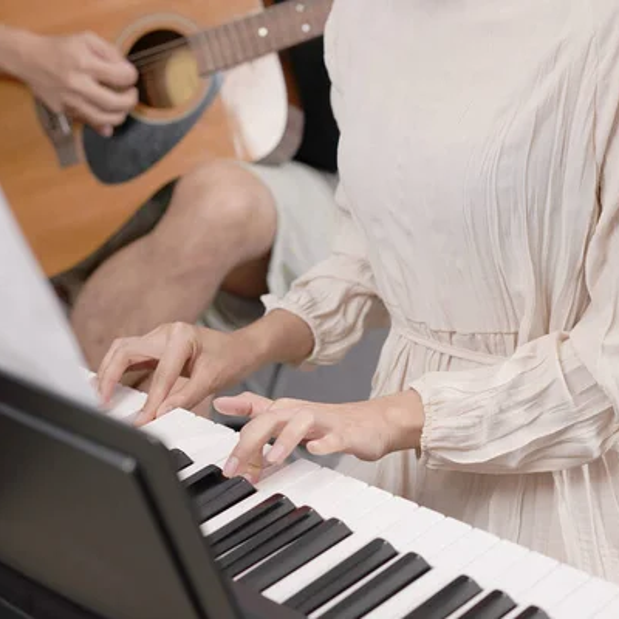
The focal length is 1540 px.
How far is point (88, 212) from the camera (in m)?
1.926
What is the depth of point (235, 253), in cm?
188.9
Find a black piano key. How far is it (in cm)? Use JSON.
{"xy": [297, 554], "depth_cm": 110.2}
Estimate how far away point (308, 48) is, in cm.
194.9
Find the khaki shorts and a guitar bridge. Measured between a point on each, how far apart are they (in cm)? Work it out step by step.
Khaki shorts: at (290, 237), depth ≈ 192.4 cm
Guitar bridge: at (58, 135), depth ≈ 192.3 cm
Difference in the image plane ≈ 31.6 cm
Depth difference = 192.4 − 192.3 = 0.1 cm
Straight-line distance = √(difference in the image plane² + depth difference²) = √(31.6² + 0.1²) = 31.6 cm
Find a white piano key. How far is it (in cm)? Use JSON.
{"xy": [344, 548], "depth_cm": 110.8}
